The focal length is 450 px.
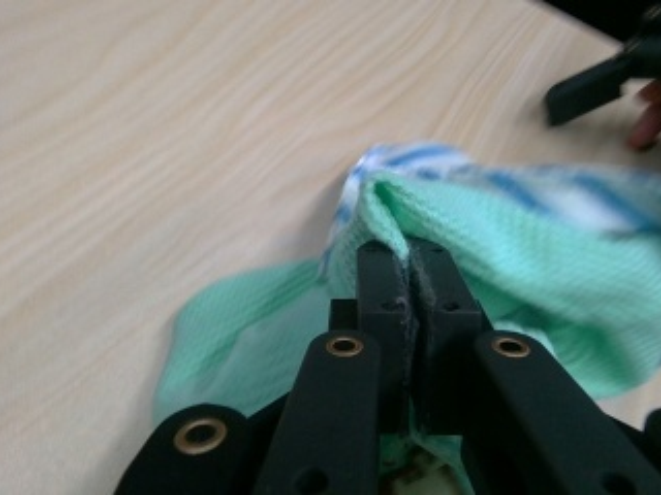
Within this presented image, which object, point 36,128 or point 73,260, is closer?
point 73,260

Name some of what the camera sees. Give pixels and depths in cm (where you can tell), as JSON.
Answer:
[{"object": "fabric", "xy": [401, 250], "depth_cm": 10.6}, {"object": "green cloth", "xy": [498, 256]}]

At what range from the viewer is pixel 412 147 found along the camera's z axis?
206 mm

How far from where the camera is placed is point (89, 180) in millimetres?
170

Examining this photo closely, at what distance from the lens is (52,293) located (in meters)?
0.144

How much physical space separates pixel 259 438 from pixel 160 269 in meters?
0.108

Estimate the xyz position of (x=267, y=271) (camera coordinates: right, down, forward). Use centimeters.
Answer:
(-2.2, 0.8, 15.9)

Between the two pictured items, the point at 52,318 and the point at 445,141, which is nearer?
the point at 52,318

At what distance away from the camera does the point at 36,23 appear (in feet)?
0.693

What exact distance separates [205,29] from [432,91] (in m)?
0.121

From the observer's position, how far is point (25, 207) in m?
0.159

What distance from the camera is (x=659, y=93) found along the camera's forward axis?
22.2 cm

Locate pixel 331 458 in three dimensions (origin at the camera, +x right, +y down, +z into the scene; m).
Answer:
(0.000, 0.023, 0.049)

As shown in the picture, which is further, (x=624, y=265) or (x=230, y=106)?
(x=230, y=106)

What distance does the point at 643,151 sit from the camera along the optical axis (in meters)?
0.245

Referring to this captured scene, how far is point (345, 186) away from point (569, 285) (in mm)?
93

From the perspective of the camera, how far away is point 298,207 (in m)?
0.180

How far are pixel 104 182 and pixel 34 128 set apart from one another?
3.8 cm
